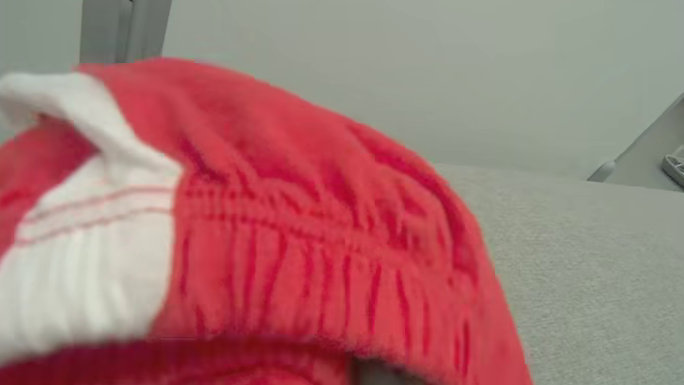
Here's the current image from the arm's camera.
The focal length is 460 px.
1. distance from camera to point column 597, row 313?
about 323mm
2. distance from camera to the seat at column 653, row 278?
about 402mm
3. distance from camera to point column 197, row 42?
about 536mm
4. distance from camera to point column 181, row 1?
about 504mm
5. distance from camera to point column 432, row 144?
about 766mm
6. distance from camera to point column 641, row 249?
about 439mm
